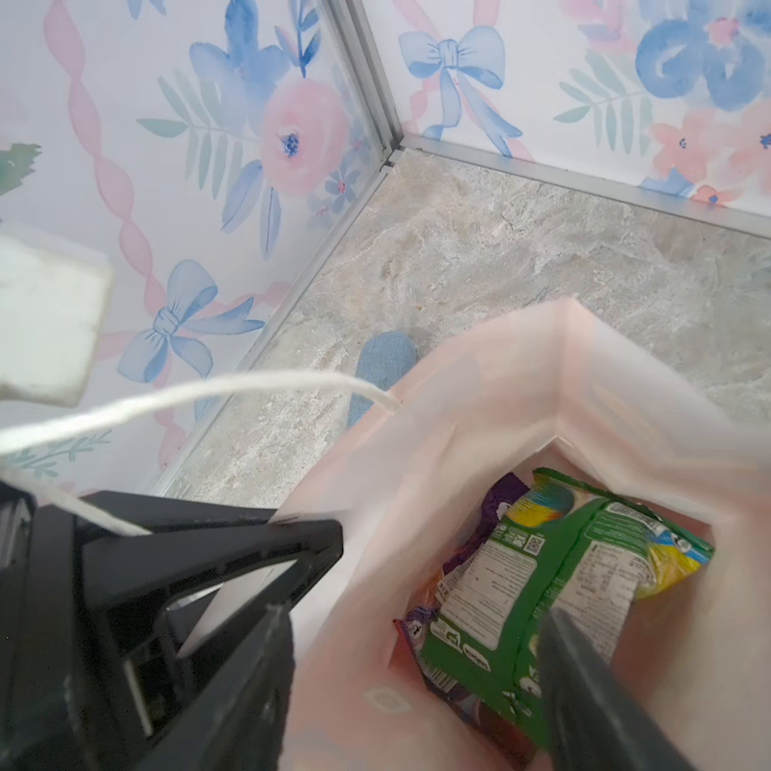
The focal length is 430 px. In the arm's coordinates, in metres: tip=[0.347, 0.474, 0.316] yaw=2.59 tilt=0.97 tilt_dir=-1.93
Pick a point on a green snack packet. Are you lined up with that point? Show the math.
Green snack packet: at (539, 580)
Spot straight below the gripper: (500, 626)
Offset right in the image ≈ 0.027 m
Offset up in the image ≈ 0.023 m
Image right, in the arm's axes = (cos(yaw), sin(yaw)) = (cos(2.59), sin(2.59)) = (-0.852, 0.524)
Image up, in the arm's axes = (-sin(yaw), cos(yaw)) = (-0.524, -0.852)
Move = offset right × image right + offset up × image up = 0.027 × (-0.852, 0.524) + 0.023 × (-0.524, -0.852) = (-0.035, -0.005) m
New position = tip + move = (0.347, 0.474) + (-0.035, -0.005) = (0.312, 0.469) m
Length of the move = √((-0.035)² + (-0.005)²) = 0.035 m
Lined up (within 0.02 m)? 0.035 ≥ 0.02, so no
